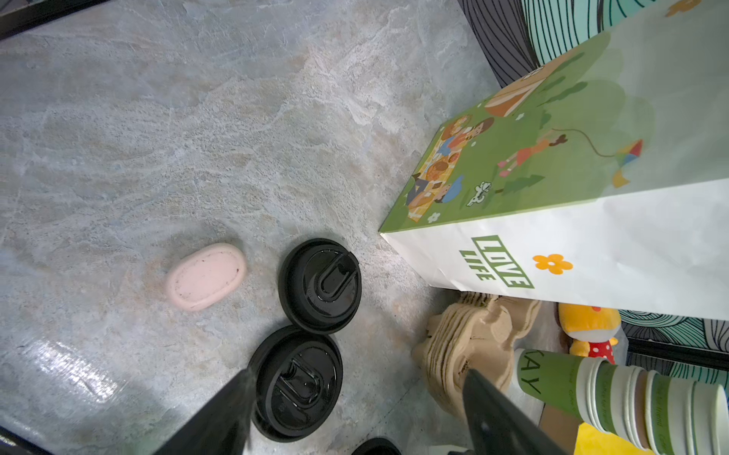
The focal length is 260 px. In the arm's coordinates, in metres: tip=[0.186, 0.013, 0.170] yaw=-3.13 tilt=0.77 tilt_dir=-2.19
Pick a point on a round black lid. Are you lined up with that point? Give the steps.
Round black lid: at (320, 277)
Going straight down, the gripper lands at: (266, 315)
Error right in the image ≈ 0.041 m
Error up in the image ≈ 0.033 m
Image right, in the arm's axes = (cos(yaw), sin(yaw)) = (cos(-3.13), sin(-3.13)) = (-1.000, -0.012)
Image up, in the arm's axes = (-sin(yaw), cos(yaw)) = (0.012, -1.000)
Move = error right * image right + error up * image up = 0.041 * (-1.000, -0.012) + 0.033 * (0.012, -1.000) = (-0.041, -0.033) m
Target = tip + move = (0.186, 0.013) + (-0.041, -0.033) = (0.145, -0.020) m
Length of the move = sqrt((-0.041)^2 + (-0.033)^2) = 0.053 m
Lined up (within 0.02 m)? 0.053 >= 0.02, so no
